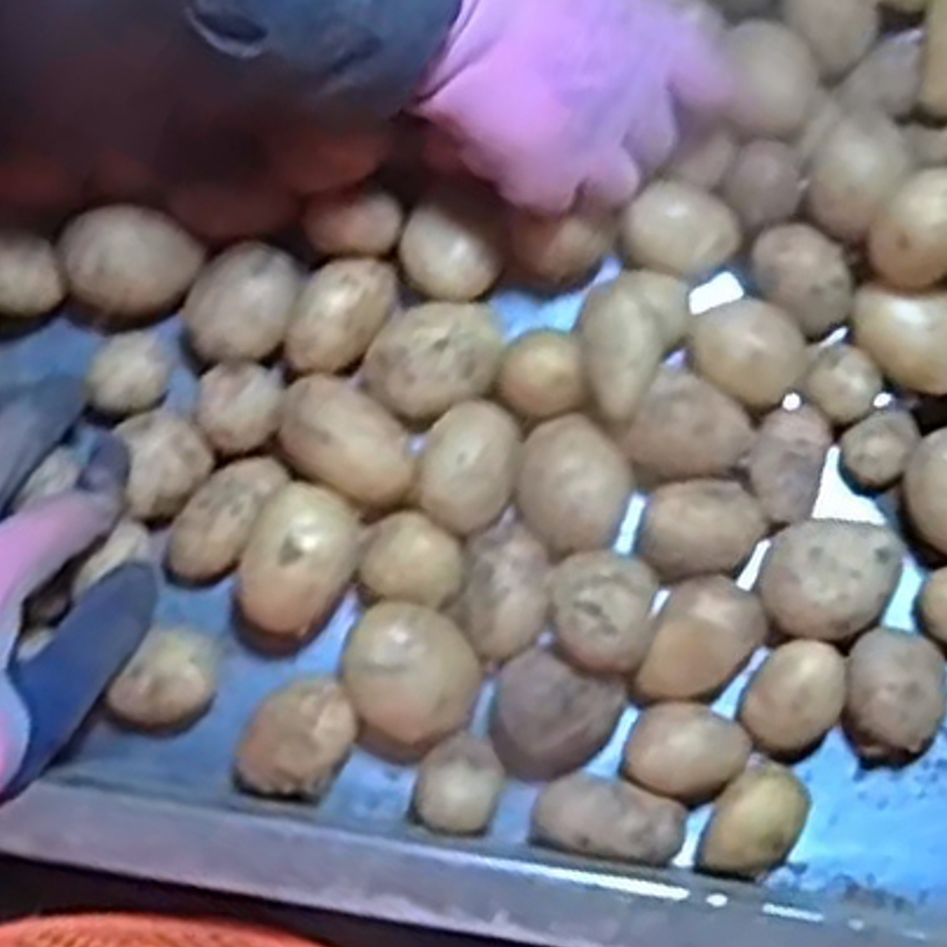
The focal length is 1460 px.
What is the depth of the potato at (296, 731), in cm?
53.6
